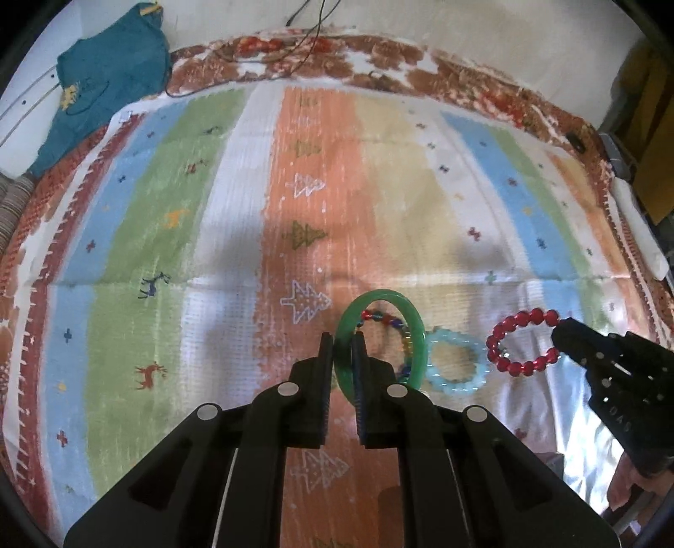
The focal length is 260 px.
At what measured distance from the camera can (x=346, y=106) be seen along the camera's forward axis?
1.217ft

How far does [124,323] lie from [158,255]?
7.5 centimetres

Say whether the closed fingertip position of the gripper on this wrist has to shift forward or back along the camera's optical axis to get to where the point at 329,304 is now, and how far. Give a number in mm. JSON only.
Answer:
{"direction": "forward", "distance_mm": 85}

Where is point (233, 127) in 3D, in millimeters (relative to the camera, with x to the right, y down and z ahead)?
(-158, -220, 307)

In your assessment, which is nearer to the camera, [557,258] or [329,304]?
[329,304]

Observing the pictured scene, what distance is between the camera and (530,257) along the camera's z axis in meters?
0.274

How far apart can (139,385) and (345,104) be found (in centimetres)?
48.1

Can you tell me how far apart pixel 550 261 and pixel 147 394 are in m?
0.491

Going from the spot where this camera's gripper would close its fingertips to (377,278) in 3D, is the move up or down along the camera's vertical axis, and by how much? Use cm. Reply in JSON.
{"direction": "up", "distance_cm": 3.5}

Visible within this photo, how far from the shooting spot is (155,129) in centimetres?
30.5

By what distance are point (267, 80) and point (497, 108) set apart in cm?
59.7

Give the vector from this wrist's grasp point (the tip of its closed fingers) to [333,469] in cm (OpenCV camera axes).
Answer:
(-0.6, 10.6, 2.2)

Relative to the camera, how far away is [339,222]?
255 millimetres

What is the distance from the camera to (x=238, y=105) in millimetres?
338

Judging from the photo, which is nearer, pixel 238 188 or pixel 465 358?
pixel 465 358

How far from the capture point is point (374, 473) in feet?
0.512

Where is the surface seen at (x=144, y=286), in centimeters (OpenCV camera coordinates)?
(-18.4, 0.8, 19.1)

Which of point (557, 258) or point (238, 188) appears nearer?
point (238, 188)

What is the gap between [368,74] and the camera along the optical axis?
0.459 metres

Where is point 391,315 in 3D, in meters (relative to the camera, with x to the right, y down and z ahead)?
(0.043, 0.032, 0.219)

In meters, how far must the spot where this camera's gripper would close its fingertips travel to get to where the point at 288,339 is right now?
0.079

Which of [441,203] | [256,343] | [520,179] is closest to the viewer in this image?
[256,343]

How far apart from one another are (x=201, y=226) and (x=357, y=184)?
176 millimetres

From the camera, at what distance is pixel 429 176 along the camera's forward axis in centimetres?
30.9

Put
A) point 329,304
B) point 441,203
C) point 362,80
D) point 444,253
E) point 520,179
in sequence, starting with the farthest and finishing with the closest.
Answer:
point 362,80 > point 520,179 > point 441,203 > point 444,253 > point 329,304

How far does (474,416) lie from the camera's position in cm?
6.1

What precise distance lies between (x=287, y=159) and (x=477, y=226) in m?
0.243
